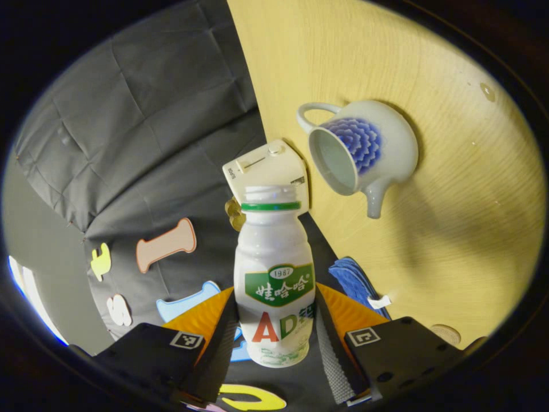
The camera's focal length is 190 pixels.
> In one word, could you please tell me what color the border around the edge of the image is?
Black
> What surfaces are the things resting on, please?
They are on a light wooden surface and a dark cloth.
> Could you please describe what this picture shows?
A gripper holds a white plastic bottle with a green label, with a pale teapot bearing a blue flower design, a folded blue cloth and colorful letter shapes around it.
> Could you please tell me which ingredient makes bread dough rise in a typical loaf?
Yeast
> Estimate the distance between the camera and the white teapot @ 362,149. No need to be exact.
4 inches.
